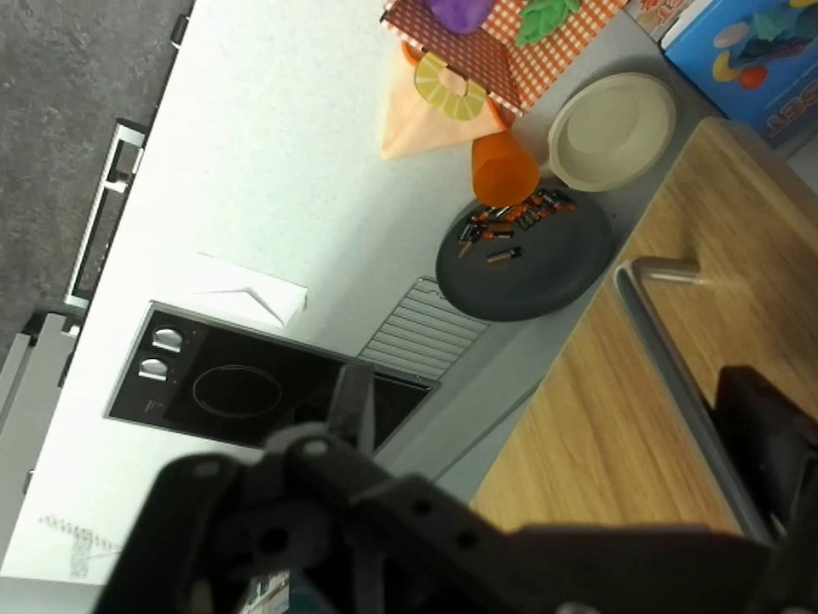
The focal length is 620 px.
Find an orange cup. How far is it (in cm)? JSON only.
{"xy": [502, 163], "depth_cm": 73.2}
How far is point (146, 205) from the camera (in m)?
0.79
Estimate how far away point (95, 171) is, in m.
1.73
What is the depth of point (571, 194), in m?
0.85
